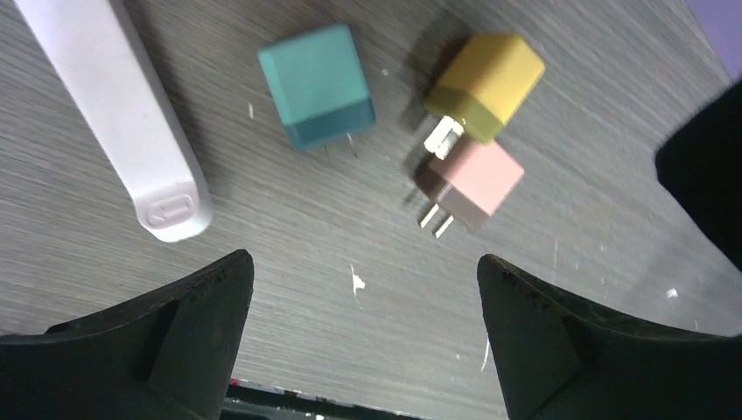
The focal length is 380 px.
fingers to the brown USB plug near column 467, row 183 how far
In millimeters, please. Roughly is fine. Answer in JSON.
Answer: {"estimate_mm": 79}
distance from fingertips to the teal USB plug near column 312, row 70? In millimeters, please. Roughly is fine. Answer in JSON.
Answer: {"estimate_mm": 80}
